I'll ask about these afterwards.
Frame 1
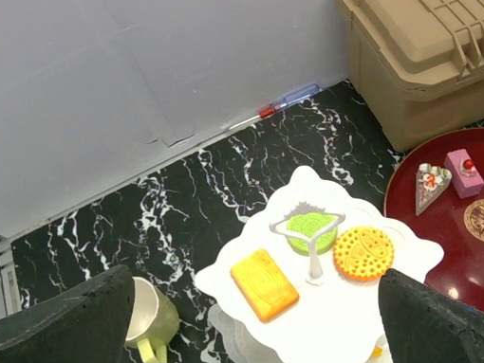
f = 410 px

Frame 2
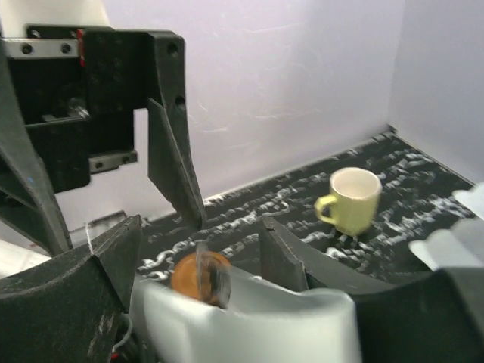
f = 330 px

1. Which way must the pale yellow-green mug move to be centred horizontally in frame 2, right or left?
Left
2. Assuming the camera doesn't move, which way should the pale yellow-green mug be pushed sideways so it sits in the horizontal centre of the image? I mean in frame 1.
Right
